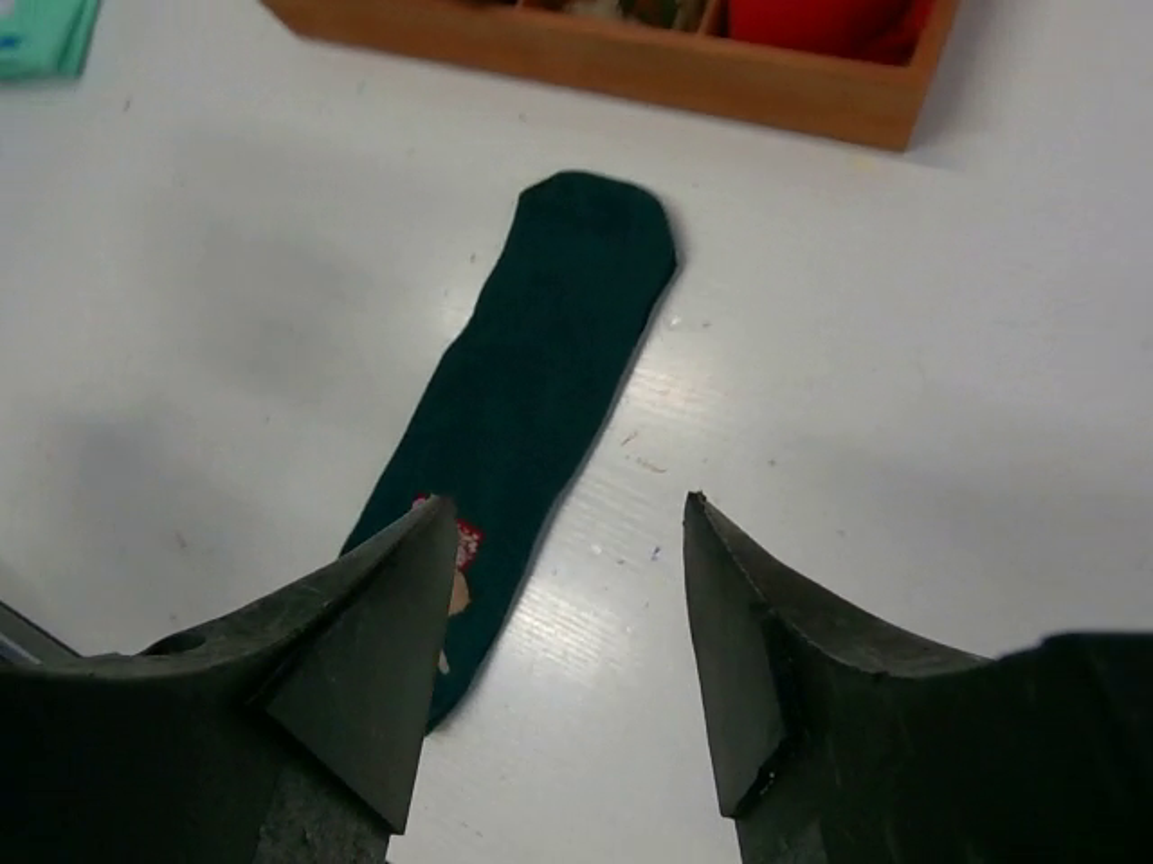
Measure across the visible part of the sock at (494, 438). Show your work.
Physical size: about 8.1 cm
Endpoints: (421, 402), (571, 476)
Size in the image = sqrt((571 - 421)^2 + (476 - 402)^2) = 167 px
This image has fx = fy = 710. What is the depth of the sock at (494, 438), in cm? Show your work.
Distance from the camera = focal length * physical size / size in the image = 710 * 8.1 / 167 = 34.4 cm
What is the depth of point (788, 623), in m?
0.081
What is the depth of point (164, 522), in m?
0.388
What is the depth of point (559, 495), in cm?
32.2
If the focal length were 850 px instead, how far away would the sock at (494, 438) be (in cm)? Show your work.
Distance from the camera = focal length * physical size / size in the image = 850 * 8.1 / 167 = 41.2 cm
